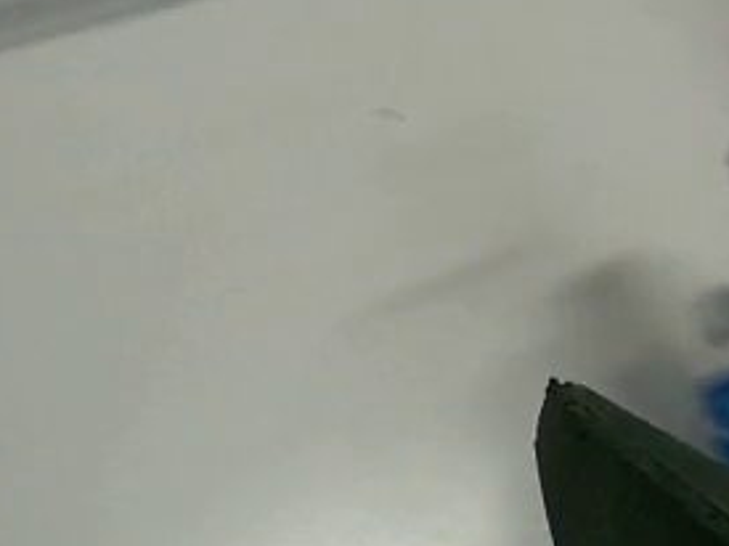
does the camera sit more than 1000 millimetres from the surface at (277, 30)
nope

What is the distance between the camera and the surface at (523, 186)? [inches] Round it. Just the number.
26

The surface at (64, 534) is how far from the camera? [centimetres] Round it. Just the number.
47

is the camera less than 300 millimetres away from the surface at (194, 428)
nope

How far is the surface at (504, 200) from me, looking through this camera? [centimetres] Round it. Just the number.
65

